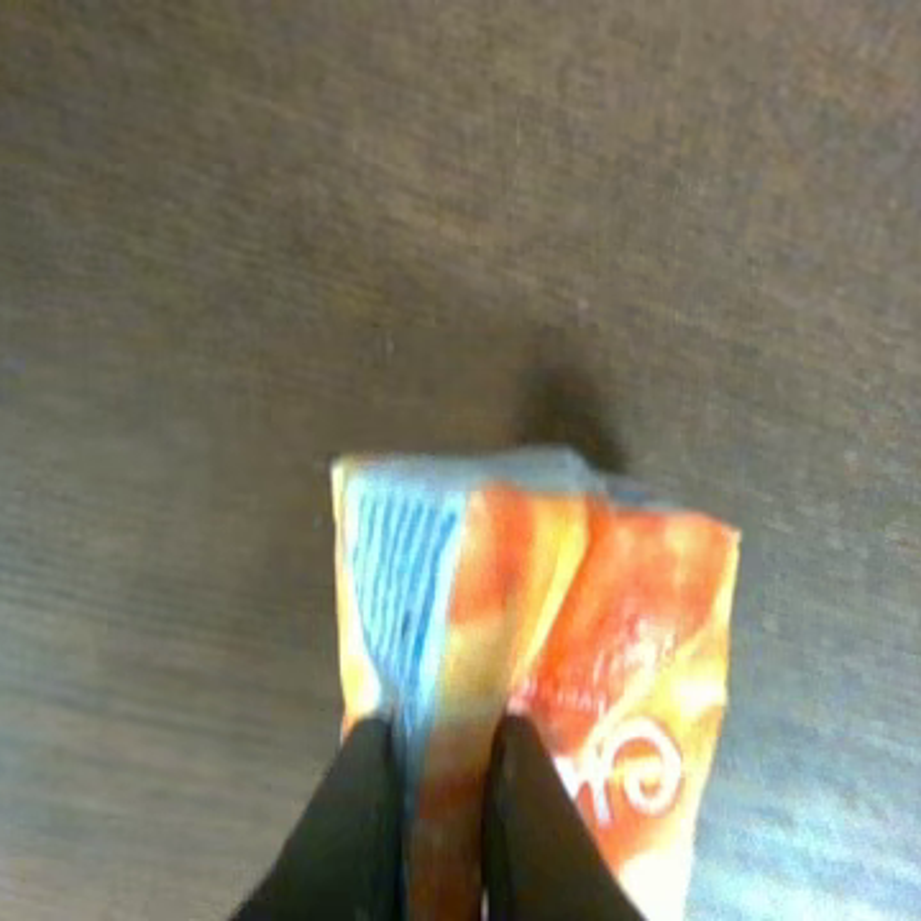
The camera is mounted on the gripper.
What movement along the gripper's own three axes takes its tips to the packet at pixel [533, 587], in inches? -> right by 0.5, up by 0.8, forward by 0.1
